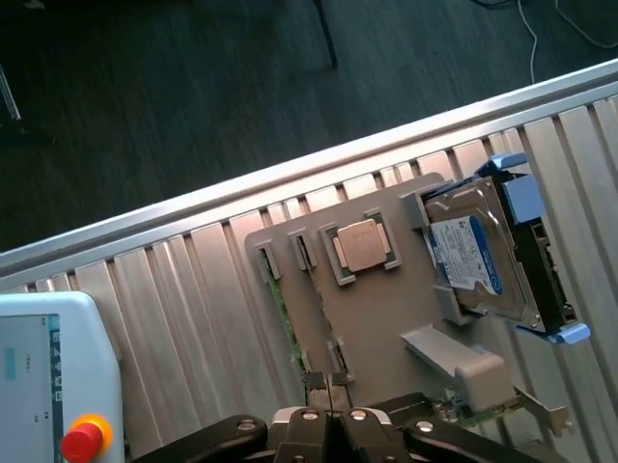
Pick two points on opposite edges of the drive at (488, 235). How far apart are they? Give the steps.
Real span ≈ 10.3 cm
Edge pixels: (471, 177), (513, 322)
Span in pixels = sqrt((513 - 471)^2 + (322 - 177)^2) = 151 px
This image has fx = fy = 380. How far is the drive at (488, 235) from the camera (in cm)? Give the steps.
Depth = focal length * real span / span in pixels = 380 * 10.3 / 151 = 25.9 cm
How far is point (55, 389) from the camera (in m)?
0.330
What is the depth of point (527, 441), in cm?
37.8
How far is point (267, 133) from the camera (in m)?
1.214
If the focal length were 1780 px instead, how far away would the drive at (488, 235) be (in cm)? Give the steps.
Depth = focal length * real span / span in pixels = 1780 * 10.3 / 151 = 121.4 cm
